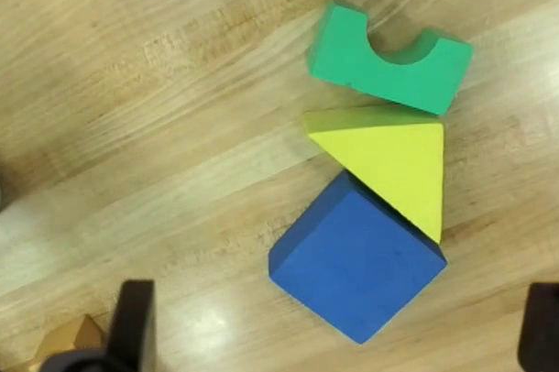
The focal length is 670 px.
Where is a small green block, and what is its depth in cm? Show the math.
Pixel: (386, 81)
Edge pixels: (314, 35), (461, 81)
Apparent span = sqrt((461 - 314)^2 + (81 - 35)^2) = 154 px
Actual span: about 7.9 cm
Depth = focal length * actual span / apparent span = 670 * 7.9 / 154 = 34.4 cm
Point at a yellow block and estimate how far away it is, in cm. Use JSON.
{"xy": [399, 162], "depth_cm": 36.4}
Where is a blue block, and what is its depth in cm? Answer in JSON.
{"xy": [358, 263], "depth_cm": 39.3}
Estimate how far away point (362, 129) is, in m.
0.357
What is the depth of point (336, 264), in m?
0.394
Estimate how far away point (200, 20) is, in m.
0.376
